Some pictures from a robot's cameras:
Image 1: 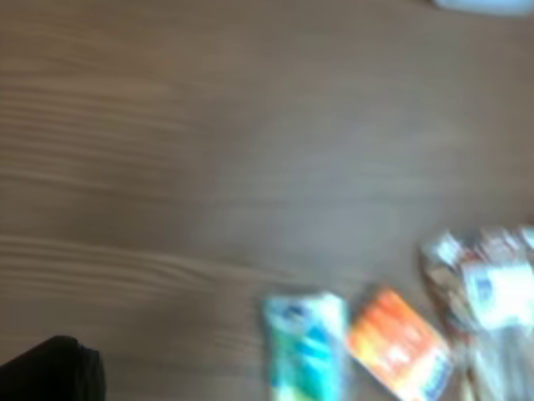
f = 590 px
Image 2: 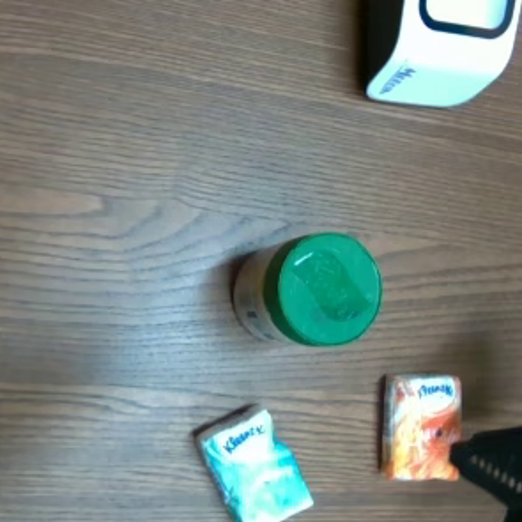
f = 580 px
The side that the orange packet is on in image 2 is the right.
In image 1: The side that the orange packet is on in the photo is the right.
